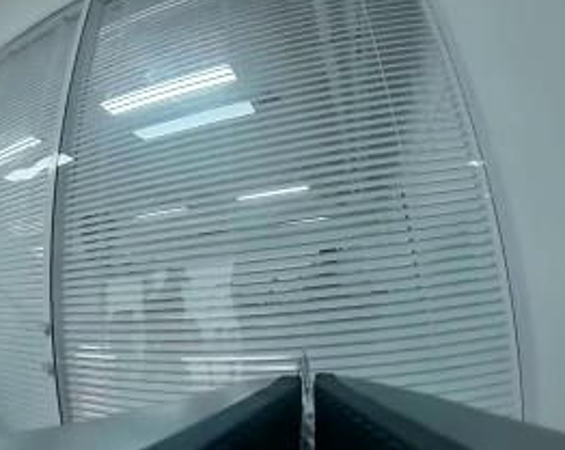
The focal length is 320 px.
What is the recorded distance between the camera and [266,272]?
62.5 cm

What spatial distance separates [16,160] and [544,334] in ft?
4.92

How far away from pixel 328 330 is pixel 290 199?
0.856 feet

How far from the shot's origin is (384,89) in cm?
62.0

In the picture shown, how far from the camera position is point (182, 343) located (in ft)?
2.12

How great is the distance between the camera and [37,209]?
853mm

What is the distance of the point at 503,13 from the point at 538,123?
281 millimetres

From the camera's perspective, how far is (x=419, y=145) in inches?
23.00

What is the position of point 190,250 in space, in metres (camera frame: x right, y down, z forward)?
(-0.194, 0.055, 0.679)

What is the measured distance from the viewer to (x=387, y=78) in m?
0.62

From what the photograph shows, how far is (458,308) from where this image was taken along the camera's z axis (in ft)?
1.71

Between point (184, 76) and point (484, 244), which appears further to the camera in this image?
point (184, 76)

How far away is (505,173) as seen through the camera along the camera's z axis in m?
0.51

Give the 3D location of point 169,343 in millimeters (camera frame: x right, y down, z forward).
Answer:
(-239, 250, 655)

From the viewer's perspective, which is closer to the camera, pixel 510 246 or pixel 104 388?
pixel 510 246

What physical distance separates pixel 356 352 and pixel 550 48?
73.1cm

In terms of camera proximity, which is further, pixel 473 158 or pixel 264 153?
pixel 264 153

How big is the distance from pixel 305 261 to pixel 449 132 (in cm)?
37.8

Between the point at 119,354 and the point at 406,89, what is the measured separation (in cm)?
85.3

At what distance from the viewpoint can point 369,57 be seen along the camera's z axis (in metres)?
0.64

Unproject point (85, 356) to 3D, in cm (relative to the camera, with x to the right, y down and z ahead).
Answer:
(-48.2, 32.3, 71.1)
